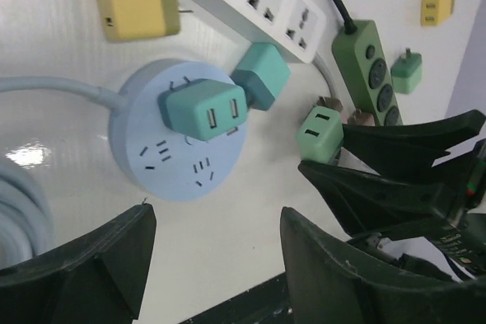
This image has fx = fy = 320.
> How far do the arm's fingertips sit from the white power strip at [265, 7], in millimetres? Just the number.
179
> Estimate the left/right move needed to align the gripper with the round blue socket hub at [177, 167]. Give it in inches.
left 1.3
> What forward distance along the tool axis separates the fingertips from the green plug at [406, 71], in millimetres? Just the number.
316
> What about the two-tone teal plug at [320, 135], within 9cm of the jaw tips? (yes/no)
No.
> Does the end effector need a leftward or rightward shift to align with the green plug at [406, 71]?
right
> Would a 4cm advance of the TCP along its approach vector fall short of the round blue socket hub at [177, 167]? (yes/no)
Yes.
